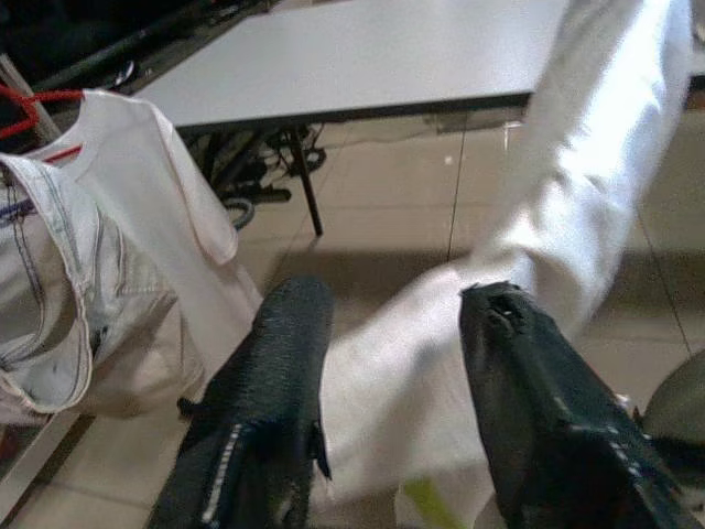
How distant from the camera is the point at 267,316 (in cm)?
7.6

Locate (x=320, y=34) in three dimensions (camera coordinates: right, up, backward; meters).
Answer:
(-0.067, 0.437, -0.840)

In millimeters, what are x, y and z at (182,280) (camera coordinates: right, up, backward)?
(-288, -24, -747)

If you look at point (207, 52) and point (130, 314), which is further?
point (207, 52)

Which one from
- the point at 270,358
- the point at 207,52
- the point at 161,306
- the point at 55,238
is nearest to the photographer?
the point at 270,358

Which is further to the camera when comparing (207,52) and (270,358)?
(207,52)

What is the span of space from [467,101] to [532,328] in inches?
20.26

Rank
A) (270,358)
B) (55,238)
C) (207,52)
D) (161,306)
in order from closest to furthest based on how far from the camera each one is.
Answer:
1. (270,358)
2. (55,238)
3. (161,306)
4. (207,52)

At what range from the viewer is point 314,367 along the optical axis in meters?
0.069

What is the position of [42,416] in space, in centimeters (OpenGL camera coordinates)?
(-35.9, -17.2, -51.2)

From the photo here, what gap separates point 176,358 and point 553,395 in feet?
2.541

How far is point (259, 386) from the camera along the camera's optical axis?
0.061 metres

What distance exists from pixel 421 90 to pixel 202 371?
63.8 cm

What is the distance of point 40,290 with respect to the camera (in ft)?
1.761

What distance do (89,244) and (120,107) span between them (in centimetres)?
20.0

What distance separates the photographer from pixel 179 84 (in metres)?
0.817

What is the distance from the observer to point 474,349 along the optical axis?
8.9 cm

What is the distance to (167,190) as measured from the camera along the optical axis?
658mm

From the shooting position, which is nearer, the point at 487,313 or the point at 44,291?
the point at 487,313

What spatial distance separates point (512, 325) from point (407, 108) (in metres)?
0.529

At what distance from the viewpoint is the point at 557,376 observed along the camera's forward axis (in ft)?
0.213

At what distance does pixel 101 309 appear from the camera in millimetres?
540

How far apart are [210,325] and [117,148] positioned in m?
0.363
